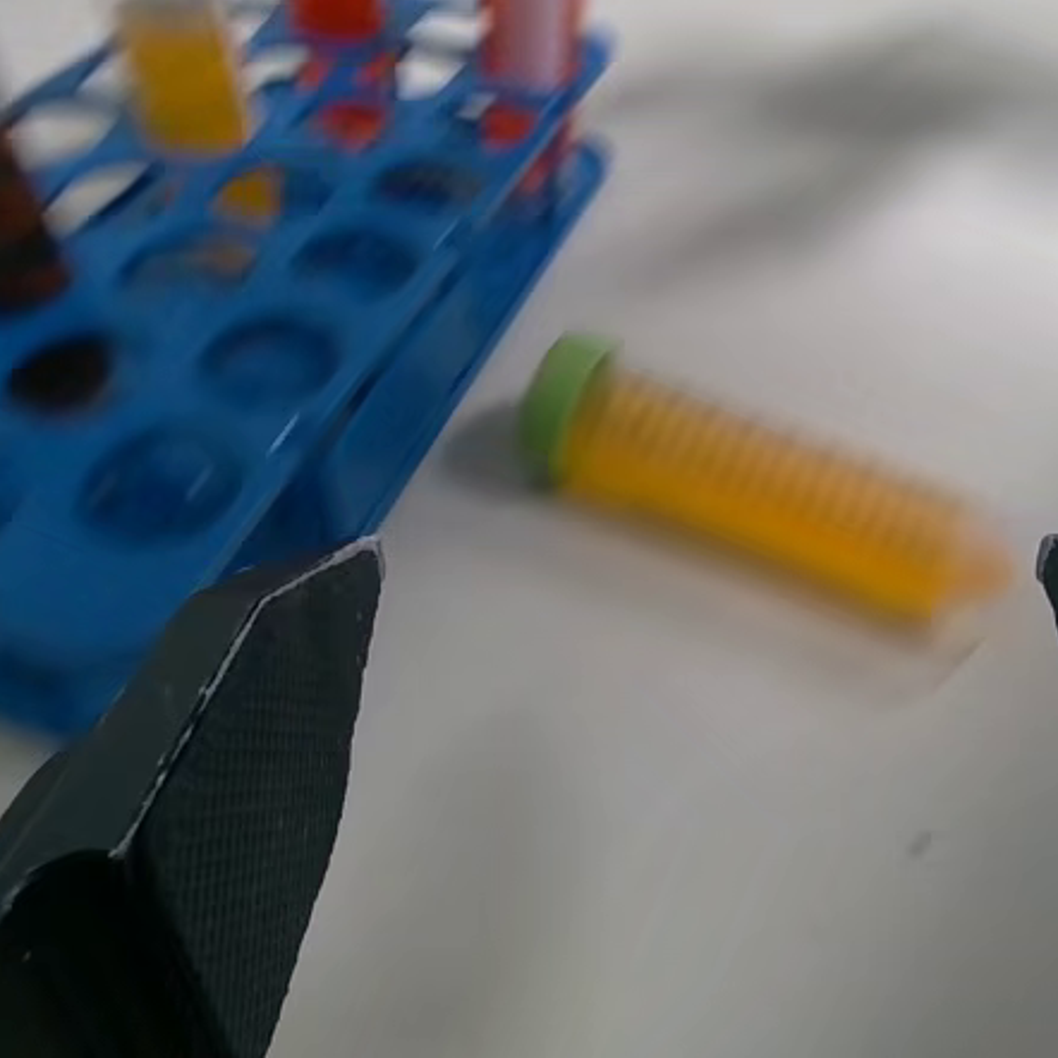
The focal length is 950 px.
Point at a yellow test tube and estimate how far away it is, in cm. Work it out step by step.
Pixel: (616, 436)
Edges: (740, 549), (790, 435)
Size in pixels = sqrt((790 - 740)^2 + (549 - 435)^2) = 124 px
True size ≈ 2.8 cm
Distance = focal length * true size / size in pixels = 950 * 2.8 / 124 = 21.5 cm
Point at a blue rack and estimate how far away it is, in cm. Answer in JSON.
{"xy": [190, 436], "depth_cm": 17.4}
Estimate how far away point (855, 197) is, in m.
0.324
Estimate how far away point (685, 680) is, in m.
0.200
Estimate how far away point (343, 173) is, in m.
0.231
